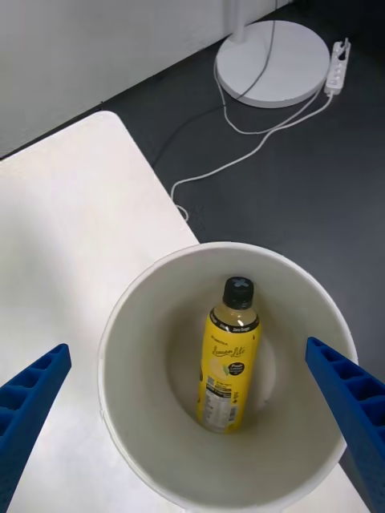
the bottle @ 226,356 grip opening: 0.059 m
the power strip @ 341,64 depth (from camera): 1.557 m
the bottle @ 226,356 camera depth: 0.336 m
